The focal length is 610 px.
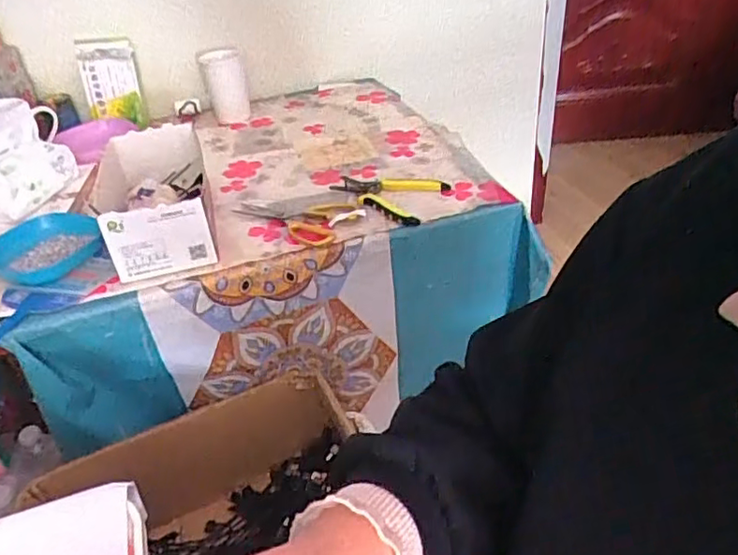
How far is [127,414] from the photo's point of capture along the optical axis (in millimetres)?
843

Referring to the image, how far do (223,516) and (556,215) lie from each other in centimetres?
127.3

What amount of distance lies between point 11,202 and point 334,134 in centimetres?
51.1

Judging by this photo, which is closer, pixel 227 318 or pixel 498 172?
pixel 227 318

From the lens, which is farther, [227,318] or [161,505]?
[161,505]

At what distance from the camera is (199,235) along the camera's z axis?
0.74 m

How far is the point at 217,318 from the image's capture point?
0.77m

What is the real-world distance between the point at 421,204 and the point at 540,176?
39.81 inches

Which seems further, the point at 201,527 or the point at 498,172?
the point at 498,172

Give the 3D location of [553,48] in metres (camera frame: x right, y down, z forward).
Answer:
(0.456, -0.567, 1.500)

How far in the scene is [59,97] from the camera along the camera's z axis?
3.523 ft

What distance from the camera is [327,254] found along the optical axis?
0.78 m

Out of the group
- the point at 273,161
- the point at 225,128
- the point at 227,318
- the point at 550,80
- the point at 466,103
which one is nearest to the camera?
the point at 227,318

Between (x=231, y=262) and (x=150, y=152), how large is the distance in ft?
0.83

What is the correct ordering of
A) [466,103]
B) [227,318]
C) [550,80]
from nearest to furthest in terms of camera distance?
[227,318]
[466,103]
[550,80]

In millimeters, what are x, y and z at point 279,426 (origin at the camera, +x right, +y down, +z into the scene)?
(-131, 218, 890)

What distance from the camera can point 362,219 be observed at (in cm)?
81.7

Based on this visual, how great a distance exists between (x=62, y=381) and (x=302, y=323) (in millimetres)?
310

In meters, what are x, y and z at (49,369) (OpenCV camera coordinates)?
(-0.393, 0.113, 0.745)

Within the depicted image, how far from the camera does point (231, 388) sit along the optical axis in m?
0.85

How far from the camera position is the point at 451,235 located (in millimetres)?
834

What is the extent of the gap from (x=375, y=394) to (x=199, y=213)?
404 millimetres

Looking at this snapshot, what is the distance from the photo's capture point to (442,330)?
924 millimetres
